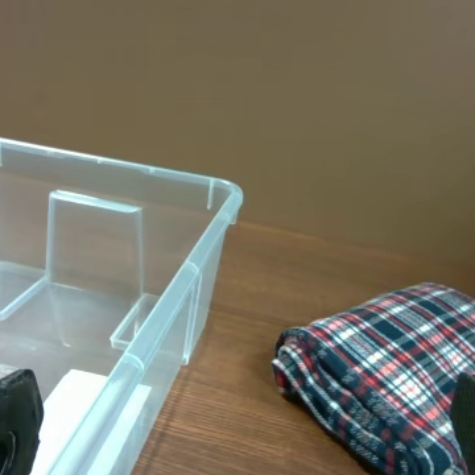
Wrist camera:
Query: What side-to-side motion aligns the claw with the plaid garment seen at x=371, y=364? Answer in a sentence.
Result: The lateral shift required before the jaws line up with the plaid garment seen at x=371, y=364 is 8.3 centimeters to the right.
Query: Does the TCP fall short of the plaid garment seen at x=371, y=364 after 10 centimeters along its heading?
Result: yes
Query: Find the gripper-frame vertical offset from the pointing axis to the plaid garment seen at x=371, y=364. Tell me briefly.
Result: It's 14.7 centimeters down in the gripper's frame.
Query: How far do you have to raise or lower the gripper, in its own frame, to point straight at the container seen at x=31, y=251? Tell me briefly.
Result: Go 11.7 centimeters down.
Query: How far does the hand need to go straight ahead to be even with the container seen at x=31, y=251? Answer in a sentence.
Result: For the fingertips to be even with the container seen at x=31, y=251, the arm must advance 30.3 centimeters.
